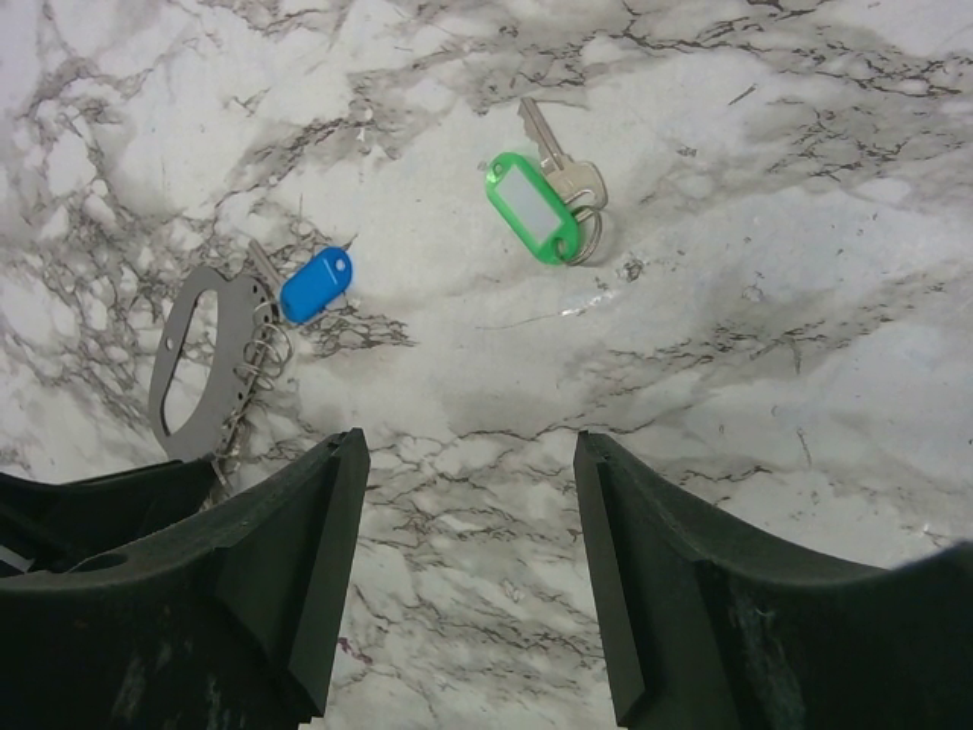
1. Suppose this photo were printed on window glass so it reads correctly from indoors. Seen from outdoors, is the blue key at 316,283 to the left or right of the green key at 532,206?
Right
2. Is a small leftward camera yaw a good way to centre the blue key at 316,283?
Yes
